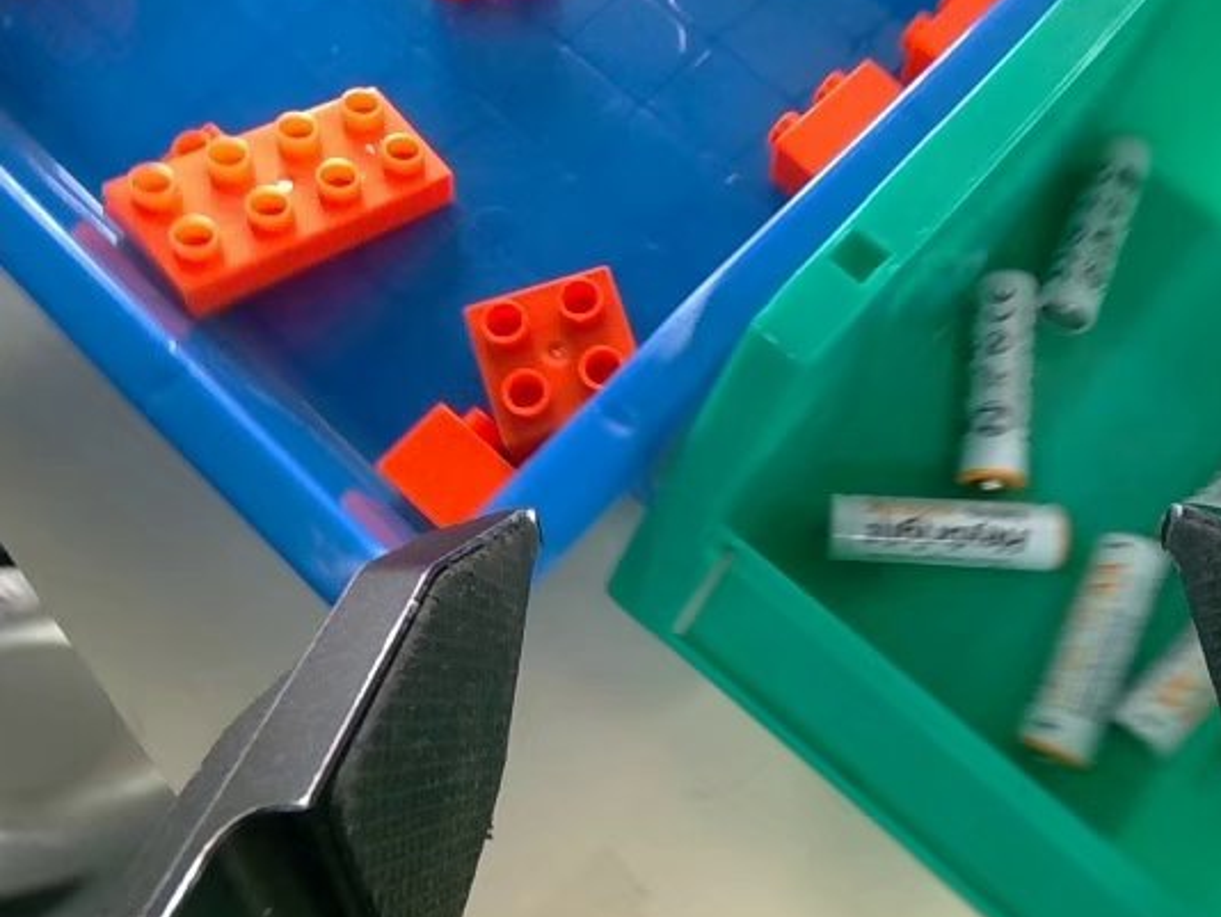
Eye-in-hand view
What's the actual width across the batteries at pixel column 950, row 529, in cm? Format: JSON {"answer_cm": 1.4}
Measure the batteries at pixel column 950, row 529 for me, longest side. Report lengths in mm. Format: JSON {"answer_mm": 52}
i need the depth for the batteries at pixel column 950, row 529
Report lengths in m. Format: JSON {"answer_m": 0.194}
